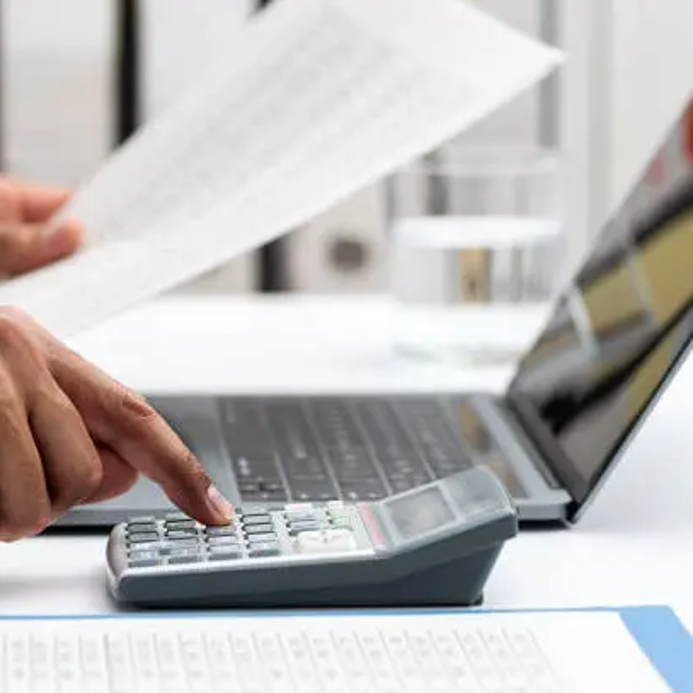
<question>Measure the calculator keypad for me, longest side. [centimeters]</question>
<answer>9.0 centimeters.</answer>
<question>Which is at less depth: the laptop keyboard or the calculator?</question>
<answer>The calculator.</answer>
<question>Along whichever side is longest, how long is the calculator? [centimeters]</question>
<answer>15.2 centimeters.</answer>
